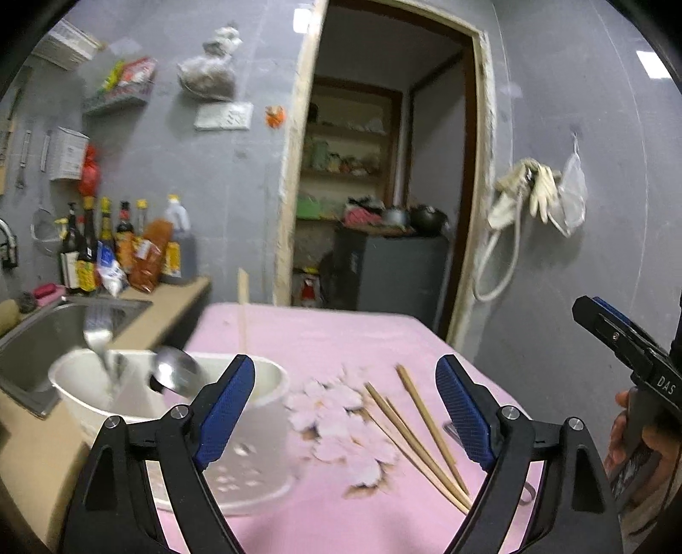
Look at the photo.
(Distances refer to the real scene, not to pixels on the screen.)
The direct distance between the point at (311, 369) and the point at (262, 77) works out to 816 millimeters.
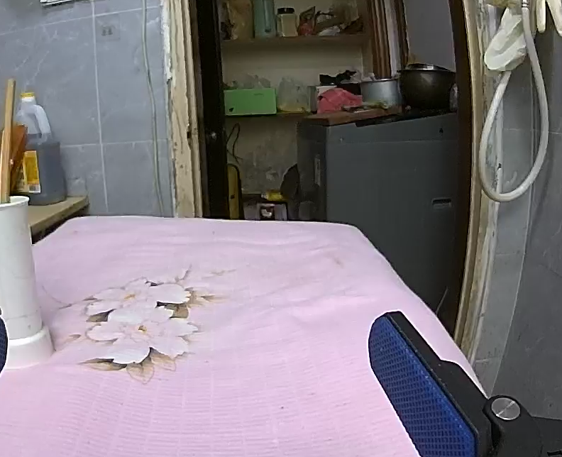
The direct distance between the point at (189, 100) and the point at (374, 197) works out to 665 millimeters.
